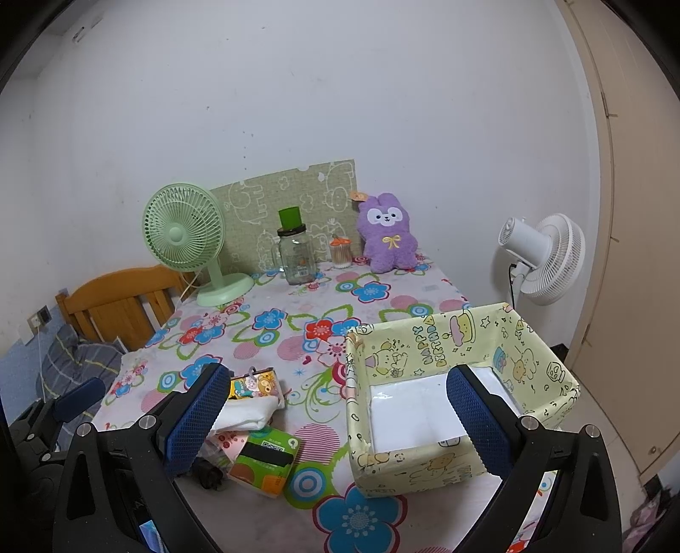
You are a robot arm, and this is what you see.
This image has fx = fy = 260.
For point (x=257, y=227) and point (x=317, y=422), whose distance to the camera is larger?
point (x=257, y=227)

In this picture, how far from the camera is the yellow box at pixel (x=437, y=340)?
10.9in

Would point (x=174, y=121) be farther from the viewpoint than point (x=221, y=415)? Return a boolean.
true

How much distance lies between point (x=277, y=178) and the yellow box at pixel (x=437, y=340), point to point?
23.8in

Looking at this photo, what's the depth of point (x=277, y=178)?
26.3in

